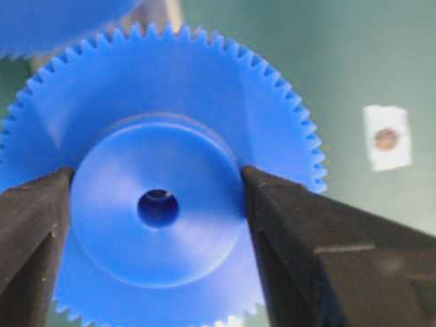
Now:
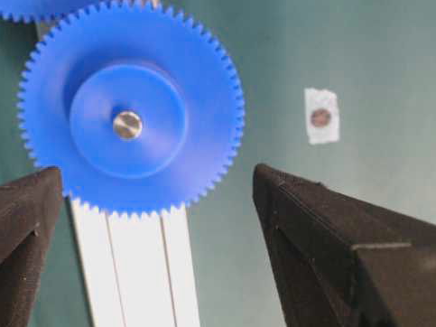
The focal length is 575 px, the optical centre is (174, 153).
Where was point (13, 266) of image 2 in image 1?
on the gripper
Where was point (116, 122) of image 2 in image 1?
moved
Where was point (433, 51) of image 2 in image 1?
out of view
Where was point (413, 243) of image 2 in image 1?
on the gripper
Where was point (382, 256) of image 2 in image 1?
on the gripper
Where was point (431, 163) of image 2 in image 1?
out of view
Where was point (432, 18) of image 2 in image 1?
out of view
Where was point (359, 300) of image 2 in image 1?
on the gripper
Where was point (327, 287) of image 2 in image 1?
on the gripper
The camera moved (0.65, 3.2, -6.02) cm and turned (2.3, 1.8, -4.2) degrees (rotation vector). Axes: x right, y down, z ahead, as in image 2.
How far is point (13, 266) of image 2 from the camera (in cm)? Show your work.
Match in image 1: it moves with the camera, so can't triangulate
Estimated depth ≈ 13.9 cm
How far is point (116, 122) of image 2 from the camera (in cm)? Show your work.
Match in image 1: it moved, so can't triangulate
Estimated depth ≈ 19.9 cm
